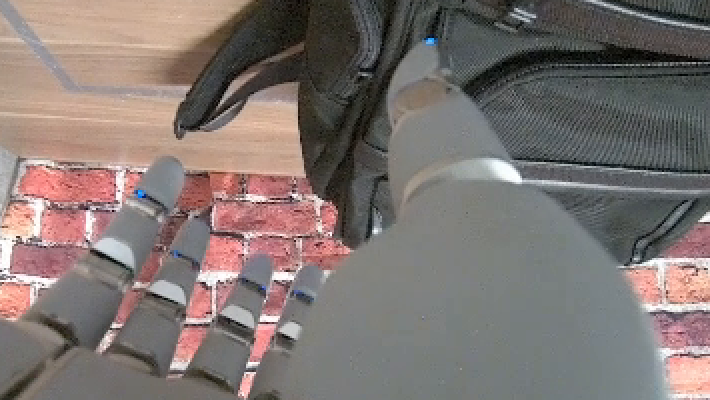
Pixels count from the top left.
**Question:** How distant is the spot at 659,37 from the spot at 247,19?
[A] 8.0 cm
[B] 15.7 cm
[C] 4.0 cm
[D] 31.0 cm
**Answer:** [D]

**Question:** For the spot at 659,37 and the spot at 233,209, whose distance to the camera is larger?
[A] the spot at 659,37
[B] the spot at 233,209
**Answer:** [B]

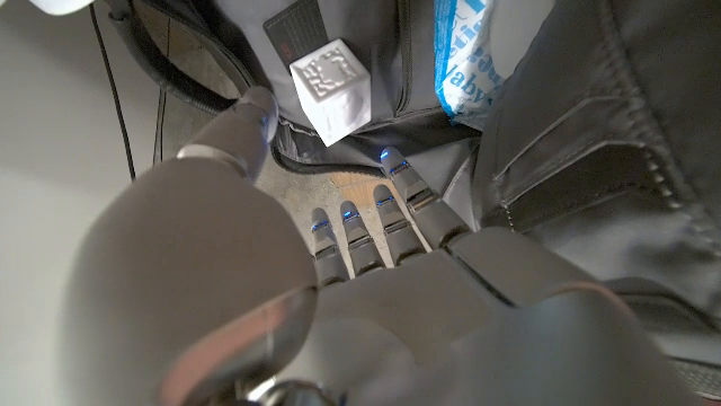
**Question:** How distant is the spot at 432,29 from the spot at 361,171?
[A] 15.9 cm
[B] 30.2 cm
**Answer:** [A]

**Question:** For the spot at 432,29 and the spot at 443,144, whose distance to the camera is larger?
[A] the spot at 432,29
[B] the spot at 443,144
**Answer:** [B]

